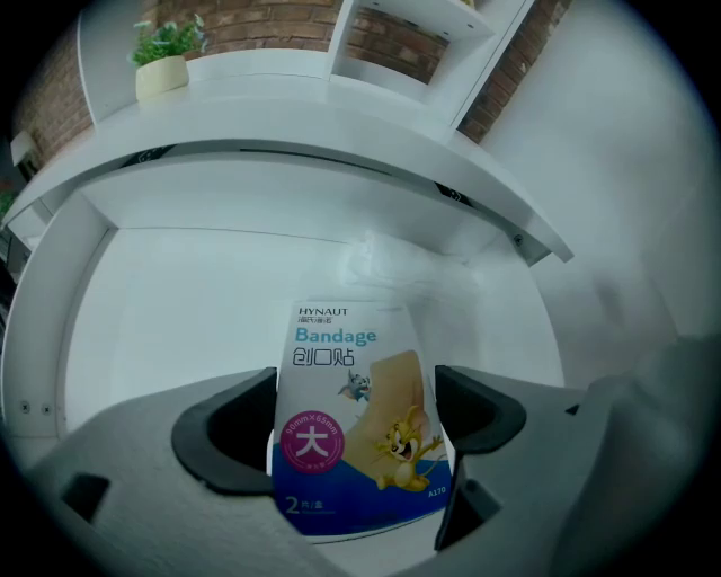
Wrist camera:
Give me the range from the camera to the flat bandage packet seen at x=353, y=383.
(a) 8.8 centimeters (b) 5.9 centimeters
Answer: a
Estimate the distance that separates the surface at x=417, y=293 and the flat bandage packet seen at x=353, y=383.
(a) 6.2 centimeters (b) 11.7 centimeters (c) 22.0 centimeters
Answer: b
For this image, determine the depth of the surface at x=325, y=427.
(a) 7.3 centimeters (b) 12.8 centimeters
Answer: a
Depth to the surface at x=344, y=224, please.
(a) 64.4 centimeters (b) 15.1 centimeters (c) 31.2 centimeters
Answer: b
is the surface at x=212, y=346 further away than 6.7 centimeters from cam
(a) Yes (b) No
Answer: a
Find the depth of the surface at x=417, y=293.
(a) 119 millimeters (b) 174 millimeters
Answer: b
